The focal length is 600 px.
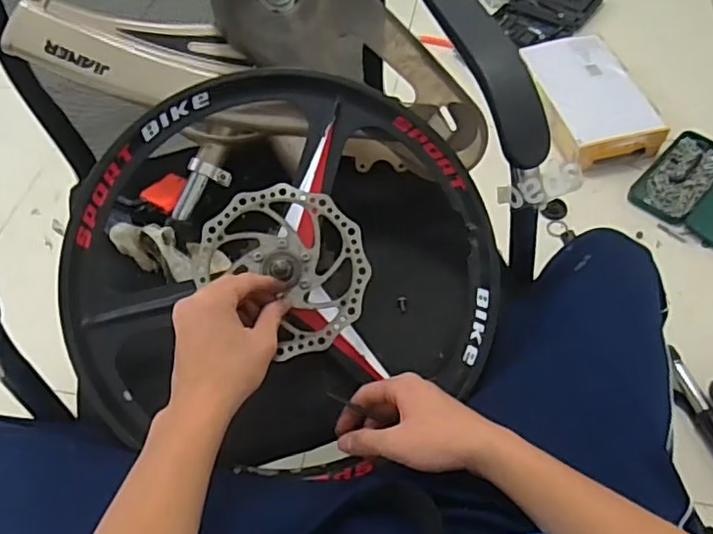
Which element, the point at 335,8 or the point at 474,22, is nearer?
the point at 474,22

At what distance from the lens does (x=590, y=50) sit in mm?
1391

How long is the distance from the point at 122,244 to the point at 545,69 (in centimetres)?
110.9

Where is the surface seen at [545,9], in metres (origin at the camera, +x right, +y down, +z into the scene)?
(0.498, -0.682, 1.594)

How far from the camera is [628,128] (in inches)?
51.12

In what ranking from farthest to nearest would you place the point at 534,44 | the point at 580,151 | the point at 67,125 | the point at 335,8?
the point at 534,44
the point at 580,151
the point at 67,125
the point at 335,8

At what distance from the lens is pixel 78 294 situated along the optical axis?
0.573 meters

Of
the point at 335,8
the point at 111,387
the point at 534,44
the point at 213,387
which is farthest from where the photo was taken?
the point at 534,44

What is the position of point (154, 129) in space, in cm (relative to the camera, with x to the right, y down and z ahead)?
(-19.9, -13.6, 59.4)

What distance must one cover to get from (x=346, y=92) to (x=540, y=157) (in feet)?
0.666

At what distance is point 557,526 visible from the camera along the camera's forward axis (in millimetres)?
397

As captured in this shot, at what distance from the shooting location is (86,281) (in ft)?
1.908

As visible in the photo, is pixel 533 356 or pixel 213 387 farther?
pixel 533 356

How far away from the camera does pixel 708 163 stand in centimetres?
126.8

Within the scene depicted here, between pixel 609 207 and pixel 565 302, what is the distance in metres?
0.766

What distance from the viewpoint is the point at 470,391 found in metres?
0.566

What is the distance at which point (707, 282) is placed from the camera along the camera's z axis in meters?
1.115

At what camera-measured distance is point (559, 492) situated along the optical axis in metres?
0.400

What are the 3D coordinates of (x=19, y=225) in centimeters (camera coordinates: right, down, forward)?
(-77.8, -9.6, 139.0)

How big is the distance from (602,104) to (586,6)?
1.323 ft

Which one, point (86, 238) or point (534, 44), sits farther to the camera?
point (534, 44)

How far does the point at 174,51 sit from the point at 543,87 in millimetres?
1007

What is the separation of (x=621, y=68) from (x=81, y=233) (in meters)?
1.223
